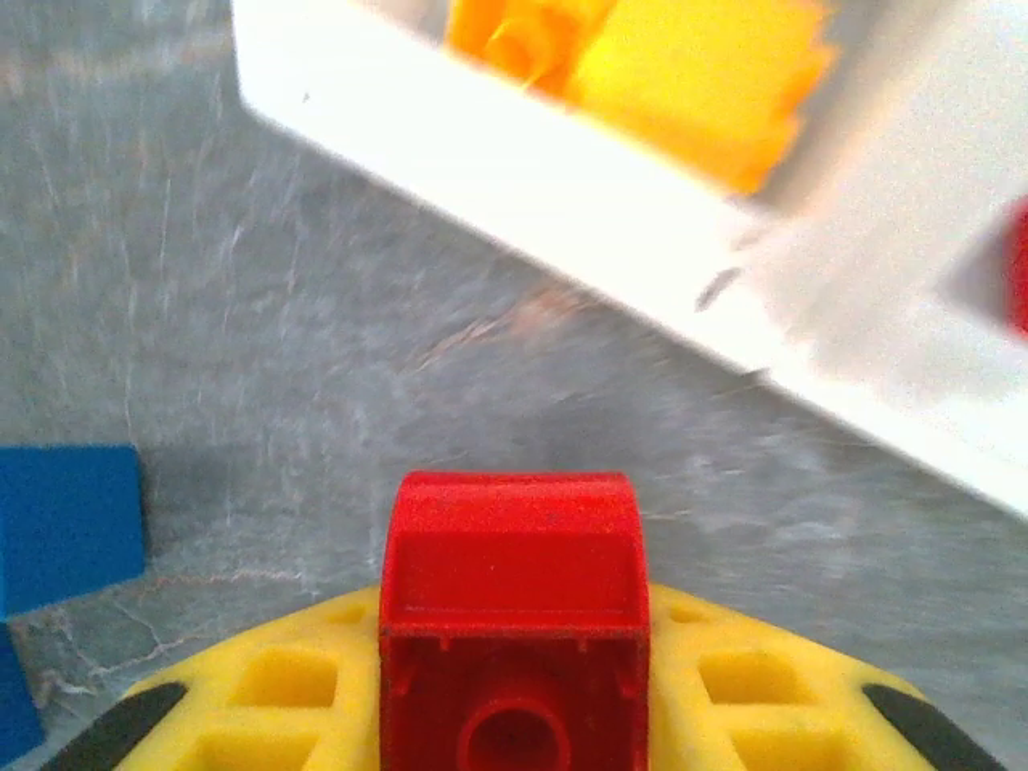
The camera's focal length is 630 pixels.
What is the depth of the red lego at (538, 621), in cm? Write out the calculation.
True size ≈ 3.2 cm
Edge pixels: (379, 621), (649, 621)
Size in the image = 649 - 379 = 270 px
Distance from the camera = focal length × true size / size in the image = 630 × 3.2 / 270 = 7.5 cm
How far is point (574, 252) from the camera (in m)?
0.12
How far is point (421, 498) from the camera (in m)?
0.08
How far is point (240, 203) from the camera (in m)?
0.16
